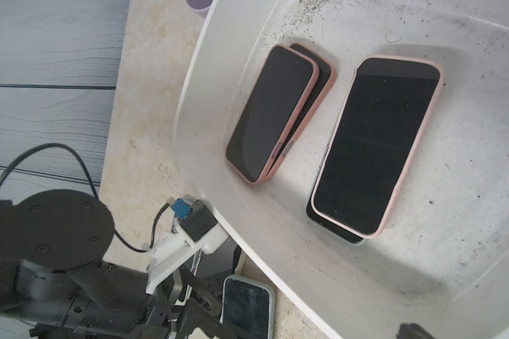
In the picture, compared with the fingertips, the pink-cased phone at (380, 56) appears higher.
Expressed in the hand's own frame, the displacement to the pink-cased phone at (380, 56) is 9.4 cm to the right, 8.0 cm up and 20.3 cm forward.
